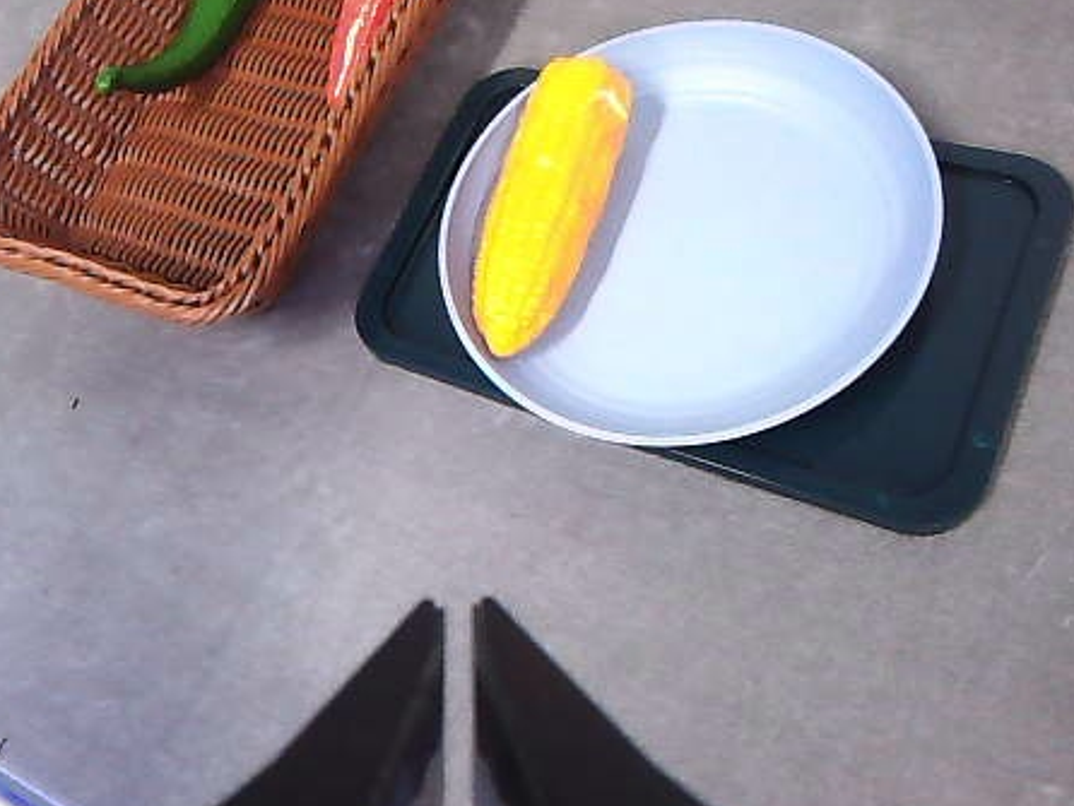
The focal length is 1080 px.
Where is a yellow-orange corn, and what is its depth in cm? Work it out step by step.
Pixel: (559, 169)
Edge pixels: (492, 351), (600, 60)
Apparent size = sqrt((600 - 492)^2 + (351 - 60)^2) = 310 px
Physical size ≈ 13.1 cm
Depth = focal length * physical size / apparent size = 1080 * 13.1 / 310 = 45.6 cm
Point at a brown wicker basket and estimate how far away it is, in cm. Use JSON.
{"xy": [174, 205], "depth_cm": 54.3}
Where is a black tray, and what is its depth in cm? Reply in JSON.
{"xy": [897, 455], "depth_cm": 39.8}
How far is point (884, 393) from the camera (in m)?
0.409
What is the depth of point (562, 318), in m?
0.459
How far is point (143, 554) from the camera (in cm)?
47.7
